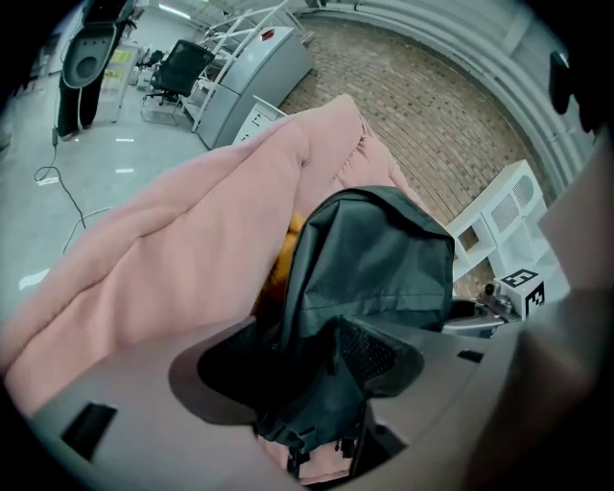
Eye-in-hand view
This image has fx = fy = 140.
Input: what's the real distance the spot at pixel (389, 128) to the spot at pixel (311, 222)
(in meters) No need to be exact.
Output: 1.51 meters
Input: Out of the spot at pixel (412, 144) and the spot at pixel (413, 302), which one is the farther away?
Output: the spot at pixel (412, 144)
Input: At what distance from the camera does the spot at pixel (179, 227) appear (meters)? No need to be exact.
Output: 0.08 meters
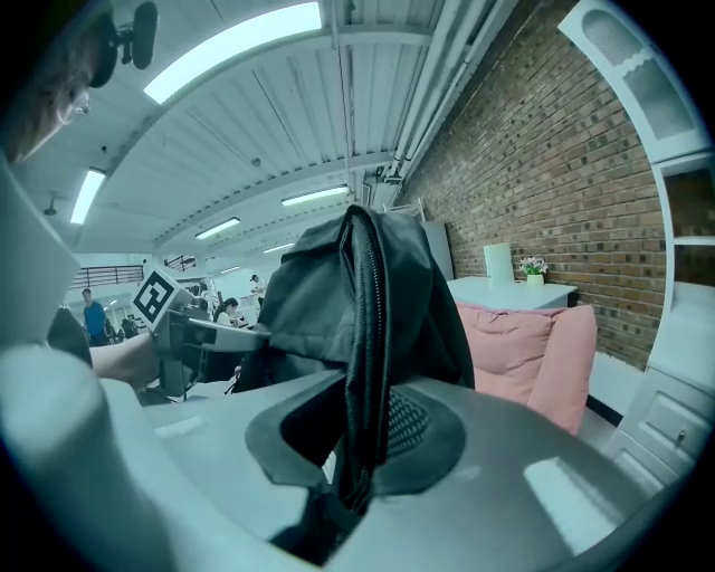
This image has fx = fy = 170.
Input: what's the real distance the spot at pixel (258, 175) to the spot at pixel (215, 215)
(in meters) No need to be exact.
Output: 1.17 meters
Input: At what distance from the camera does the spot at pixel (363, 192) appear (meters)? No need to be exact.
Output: 3.28 meters
